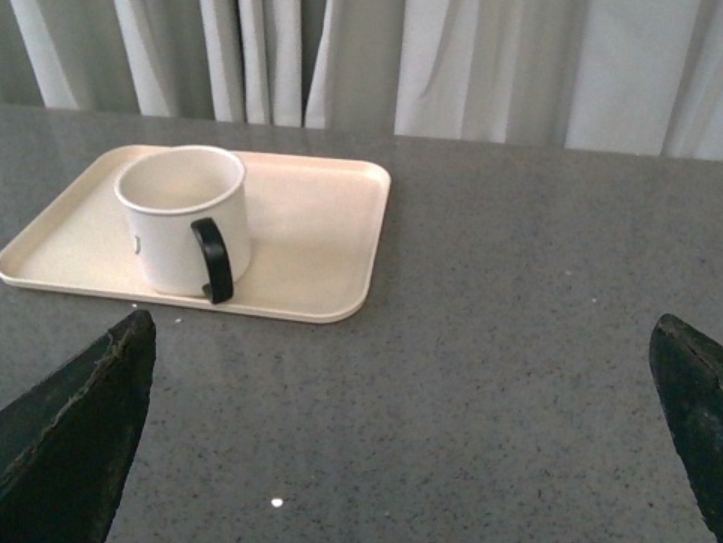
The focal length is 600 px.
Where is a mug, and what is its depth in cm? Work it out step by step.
Position in the image: (182, 192)
Endpoints: (178, 148), (188, 294)
Apparent size = √((188 - 178)² + (294 - 148)²) = 146 px
Real size ≈ 11.8 cm
Depth = focal length × real size / apparent size = 600 × 11.8 / 146 = 48.5 cm
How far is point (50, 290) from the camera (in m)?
0.466
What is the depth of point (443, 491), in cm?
32.7
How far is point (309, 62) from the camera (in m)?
0.672
